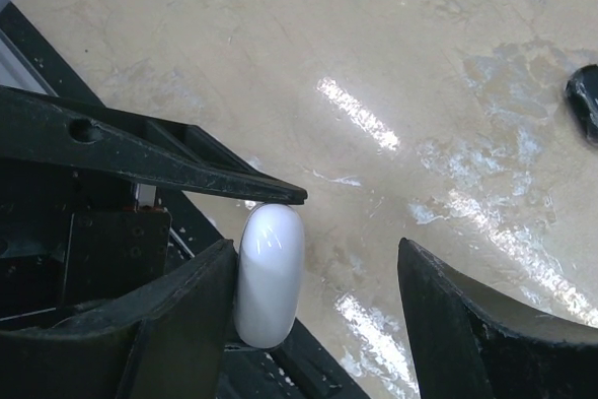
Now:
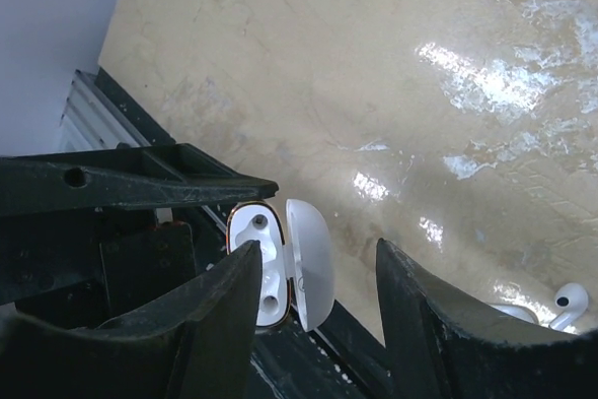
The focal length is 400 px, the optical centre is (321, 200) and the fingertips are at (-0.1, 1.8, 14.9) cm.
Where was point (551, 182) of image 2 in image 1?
[486, 239]
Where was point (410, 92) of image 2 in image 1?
[389, 145]
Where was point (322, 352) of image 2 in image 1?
[268, 357]
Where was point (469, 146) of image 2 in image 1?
[430, 200]
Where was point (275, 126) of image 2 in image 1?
[249, 138]
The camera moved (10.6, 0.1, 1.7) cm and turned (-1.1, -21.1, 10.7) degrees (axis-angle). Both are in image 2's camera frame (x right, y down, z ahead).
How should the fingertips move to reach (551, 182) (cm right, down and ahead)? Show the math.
Same point in image 1: (486, 239)
Lens distortion: small
Without the rotation = (486, 239) rotated by (1.1, 21.1, -10.7) degrees = (705, 185)
Shift in x = 705 - 551 = 154 px
Pixels from centre = 705 - 321 = 384 px
Depth = (focal length · move right - pixels from centre · move ahead) / shift = (400 · 10.6 - 384 · 1.7) / 154 = (4240 - 652.8) / 154 = 3587.2 / 154 = 23.3 cm
Right of the camera ≈ 13.6 cm
Down from the camera ≈ -1.0 cm
From the fingertips = (right, down, depth) - fingertips = (13.6, -1.0, 23.3) - (-0.1, 1.8, 14.9) = (13.7, -2.8, 8.4) cm
Between the fingers? no
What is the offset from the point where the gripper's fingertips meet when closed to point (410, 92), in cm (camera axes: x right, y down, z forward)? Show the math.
Same point in image 1: (389, 145)
Lens distortion: small
Without the rotation = (389, 145) rotated by (1.1, 21.1, -10.7) degrees = (544, 100)
Shift in x = 544 - 410 = 134 px
Pixels from centre = 544 - 321 = 223 px
Depth = (focal length · move right - pixels from centre · move ahead) / shift = (400 · 10.6 - 223 · 1.7) / 134 = (4240 - 379.1) / 134 = 3860.9 / 134 = 28.8 cm
Right of the camera = (x - centre x) · depth / focal length = (410 - 321) · 28.8 / 400 = 6.4 cm
Down from the camera = (y - centre y) · depth / focal length = (92 - 200) · 28.8 / 400 = -7.8 cm
From the fingertips = (right, down, depth) - fingertips = (6.4, -7.8, 28.8) - (-0.1, 1.8, 14.9) = (6.5, -9.6, 13.9) cm
Between the fingers? no
